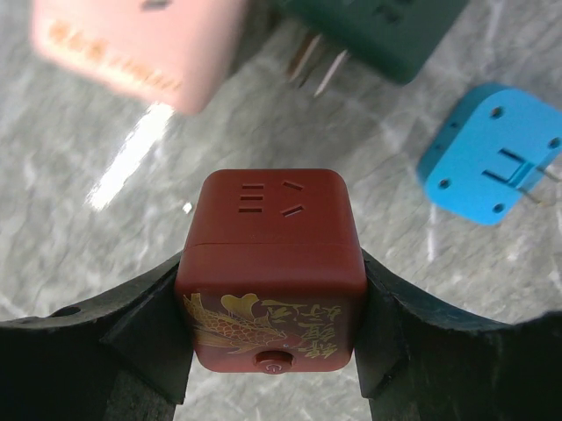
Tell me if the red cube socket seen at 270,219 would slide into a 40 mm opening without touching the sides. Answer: no
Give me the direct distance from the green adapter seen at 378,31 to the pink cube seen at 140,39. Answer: 70 mm
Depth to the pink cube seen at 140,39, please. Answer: 101 mm
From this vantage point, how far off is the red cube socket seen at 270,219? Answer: 111 mm
